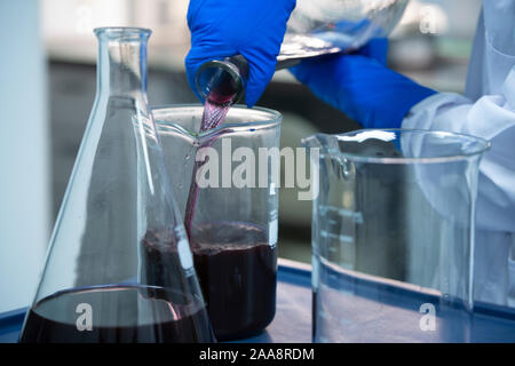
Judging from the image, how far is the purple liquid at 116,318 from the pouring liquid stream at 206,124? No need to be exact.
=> 20 cm
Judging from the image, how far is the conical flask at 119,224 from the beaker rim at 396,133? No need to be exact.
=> 20 cm
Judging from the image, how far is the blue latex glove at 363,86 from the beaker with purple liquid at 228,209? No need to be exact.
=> 44 cm
